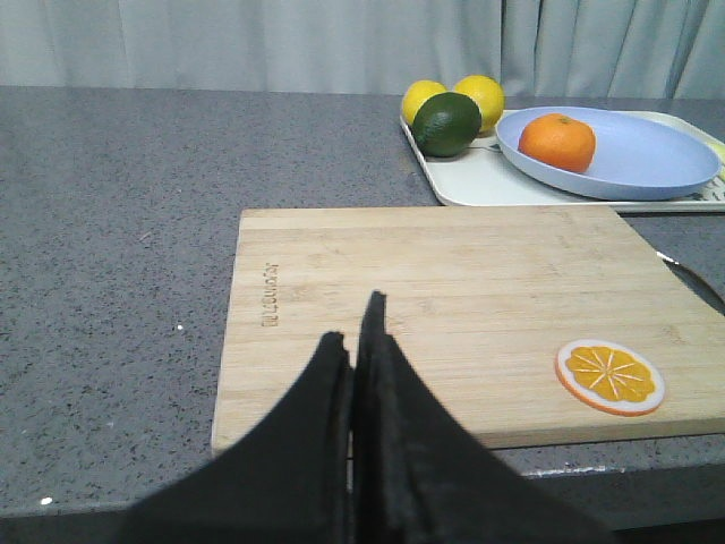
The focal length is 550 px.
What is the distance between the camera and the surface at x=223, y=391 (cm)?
approximately 29.6 cm
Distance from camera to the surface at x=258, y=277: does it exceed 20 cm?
yes
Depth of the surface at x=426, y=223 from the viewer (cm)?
approximately 46.2 cm
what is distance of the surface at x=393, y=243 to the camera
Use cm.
approximately 43.3 cm
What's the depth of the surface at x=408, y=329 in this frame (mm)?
approximately 348 mm
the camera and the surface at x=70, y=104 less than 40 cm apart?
no
